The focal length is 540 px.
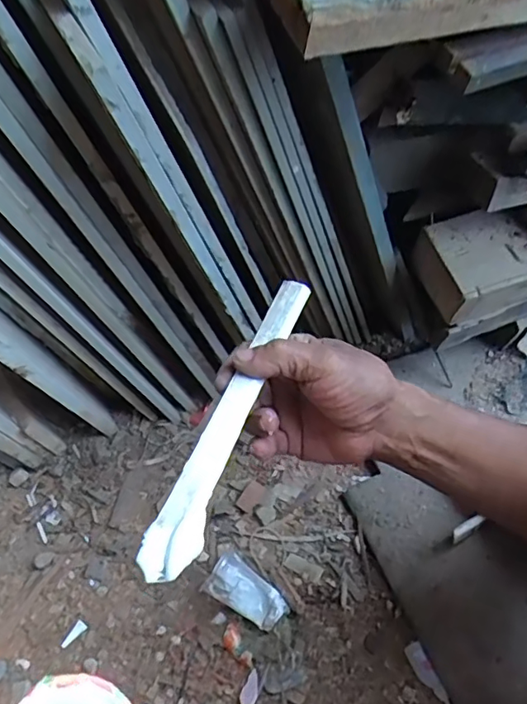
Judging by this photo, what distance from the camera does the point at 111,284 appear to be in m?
0.572

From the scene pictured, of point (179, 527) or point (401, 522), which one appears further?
point (401, 522)

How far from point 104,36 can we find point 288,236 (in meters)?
0.316

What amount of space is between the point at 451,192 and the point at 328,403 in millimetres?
479

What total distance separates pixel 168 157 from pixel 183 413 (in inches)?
17.35

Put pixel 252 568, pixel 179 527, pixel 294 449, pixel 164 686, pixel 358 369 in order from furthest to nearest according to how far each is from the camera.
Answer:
pixel 252 568, pixel 164 686, pixel 294 449, pixel 358 369, pixel 179 527

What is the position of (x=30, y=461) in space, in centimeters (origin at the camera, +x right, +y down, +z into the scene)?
(-32.5, 15.3, 74.8)

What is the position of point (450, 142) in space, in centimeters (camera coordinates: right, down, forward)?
(22.1, -24.8, 63.8)

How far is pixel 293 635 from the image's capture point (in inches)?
26.74

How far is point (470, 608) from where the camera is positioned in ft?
2.228

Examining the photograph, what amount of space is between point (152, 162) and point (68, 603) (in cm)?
57.8

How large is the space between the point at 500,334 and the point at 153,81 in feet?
2.119

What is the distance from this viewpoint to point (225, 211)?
21.26 inches

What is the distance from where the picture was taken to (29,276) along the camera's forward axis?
1.616 feet

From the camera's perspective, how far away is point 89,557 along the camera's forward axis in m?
0.724

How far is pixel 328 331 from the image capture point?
0.844 m

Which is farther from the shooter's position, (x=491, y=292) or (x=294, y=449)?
(x=491, y=292)

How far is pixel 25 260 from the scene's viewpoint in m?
0.479

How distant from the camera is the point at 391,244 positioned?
677 mm

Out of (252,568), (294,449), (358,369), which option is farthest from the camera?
(252,568)

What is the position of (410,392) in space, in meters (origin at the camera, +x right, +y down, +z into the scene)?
(0.103, 0.028, 0.375)

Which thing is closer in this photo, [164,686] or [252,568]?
[164,686]

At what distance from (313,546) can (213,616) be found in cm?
16.0
